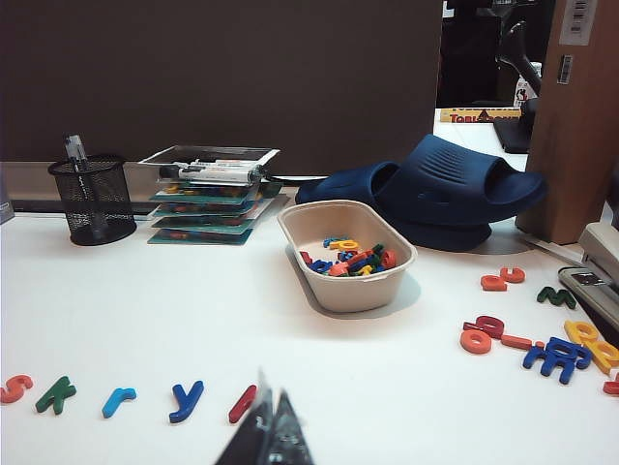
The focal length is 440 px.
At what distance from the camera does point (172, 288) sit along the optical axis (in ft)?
1.538

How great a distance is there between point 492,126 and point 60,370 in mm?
1033

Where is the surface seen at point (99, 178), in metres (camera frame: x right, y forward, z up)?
(-0.269, 0.551, 0.065)

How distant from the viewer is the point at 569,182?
48.7 centimetres

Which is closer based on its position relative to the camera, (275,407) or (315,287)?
(275,407)

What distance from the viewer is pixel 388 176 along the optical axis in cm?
59.3

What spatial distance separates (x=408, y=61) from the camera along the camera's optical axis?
25.10 inches

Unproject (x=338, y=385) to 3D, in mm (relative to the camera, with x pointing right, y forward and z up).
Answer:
(17, 332, -116)

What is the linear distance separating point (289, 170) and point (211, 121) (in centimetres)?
14.7

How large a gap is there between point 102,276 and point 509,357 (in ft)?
1.387

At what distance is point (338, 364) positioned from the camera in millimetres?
352

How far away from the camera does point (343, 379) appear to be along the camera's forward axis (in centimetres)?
33.7

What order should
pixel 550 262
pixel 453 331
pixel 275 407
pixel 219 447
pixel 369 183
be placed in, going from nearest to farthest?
pixel 275 407
pixel 219 447
pixel 453 331
pixel 550 262
pixel 369 183

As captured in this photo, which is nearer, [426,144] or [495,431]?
[495,431]

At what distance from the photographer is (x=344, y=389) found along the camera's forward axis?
0.327 m

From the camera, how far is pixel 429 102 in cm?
65.9

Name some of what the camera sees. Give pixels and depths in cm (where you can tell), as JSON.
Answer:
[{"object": "mesh pen cup", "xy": [93, 199]}, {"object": "beige tray", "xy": [353, 292], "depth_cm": 38.9}]

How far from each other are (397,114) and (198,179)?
12.32 inches
